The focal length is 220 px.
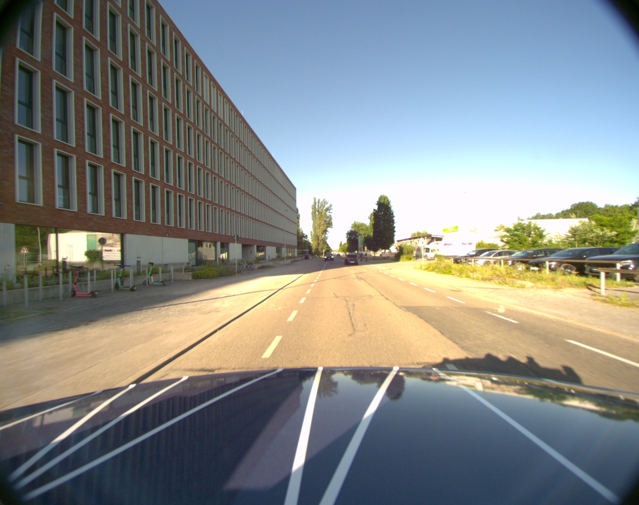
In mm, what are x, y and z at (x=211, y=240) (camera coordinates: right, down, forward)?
(-11648, -1603, 23950)

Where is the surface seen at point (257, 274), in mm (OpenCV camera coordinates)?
(-5565, 1719, 19766)

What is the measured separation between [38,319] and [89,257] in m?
12.0

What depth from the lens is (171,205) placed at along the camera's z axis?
60.6ft

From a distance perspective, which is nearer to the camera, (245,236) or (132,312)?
(132,312)

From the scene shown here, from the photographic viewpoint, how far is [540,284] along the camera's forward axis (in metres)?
9.21

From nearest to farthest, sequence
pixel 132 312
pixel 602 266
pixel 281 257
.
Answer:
1. pixel 132 312
2. pixel 602 266
3. pixel 281 257

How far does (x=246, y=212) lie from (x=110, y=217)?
1984cm

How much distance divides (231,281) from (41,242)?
1377 cm

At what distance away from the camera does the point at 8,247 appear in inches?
373

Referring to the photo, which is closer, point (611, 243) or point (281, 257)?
point (611, 243)

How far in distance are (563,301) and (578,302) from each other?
1.12ft

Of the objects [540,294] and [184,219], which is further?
[184,219]

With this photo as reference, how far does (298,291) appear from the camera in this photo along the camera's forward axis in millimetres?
10817

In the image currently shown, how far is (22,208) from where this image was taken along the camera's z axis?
32.4 ft

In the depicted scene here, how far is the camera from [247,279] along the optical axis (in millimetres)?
15852

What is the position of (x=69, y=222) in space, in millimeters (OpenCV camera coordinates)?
(-12969, -1679, 11564)

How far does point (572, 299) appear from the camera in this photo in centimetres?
779

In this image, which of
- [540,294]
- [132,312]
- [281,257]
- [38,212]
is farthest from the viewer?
[281,257]

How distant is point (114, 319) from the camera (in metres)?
6.14

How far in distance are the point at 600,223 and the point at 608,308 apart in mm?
33335

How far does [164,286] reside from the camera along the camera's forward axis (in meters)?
11.3

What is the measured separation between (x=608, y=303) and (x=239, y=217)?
31635 mm
